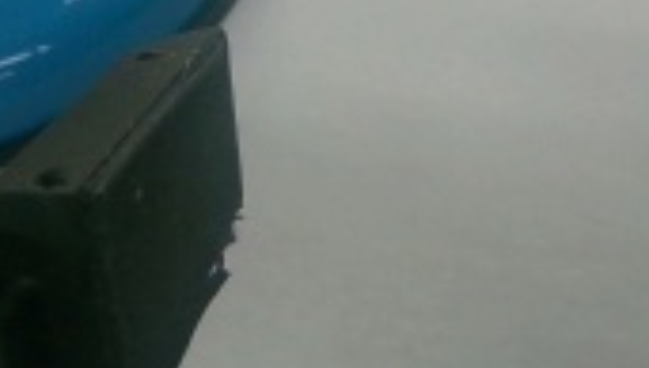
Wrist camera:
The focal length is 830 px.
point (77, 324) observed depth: 7.6 cm.
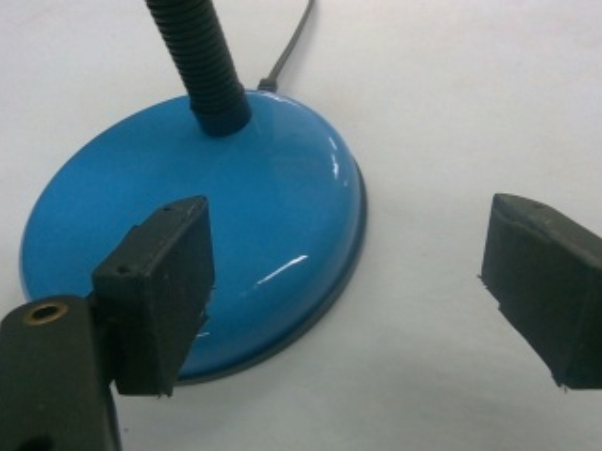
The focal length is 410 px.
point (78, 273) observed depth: 14.4 cm.
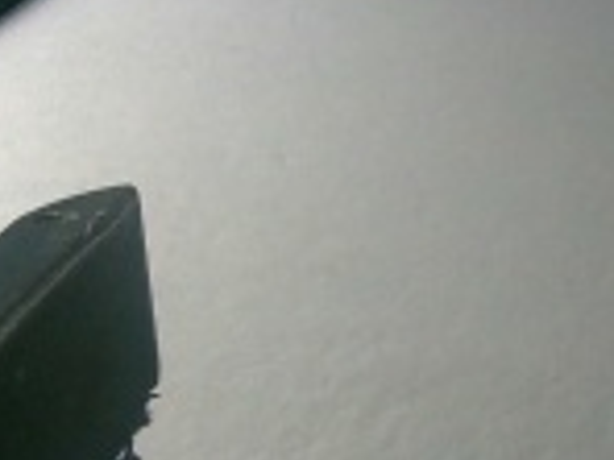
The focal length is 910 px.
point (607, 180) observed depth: 14.6 cm.
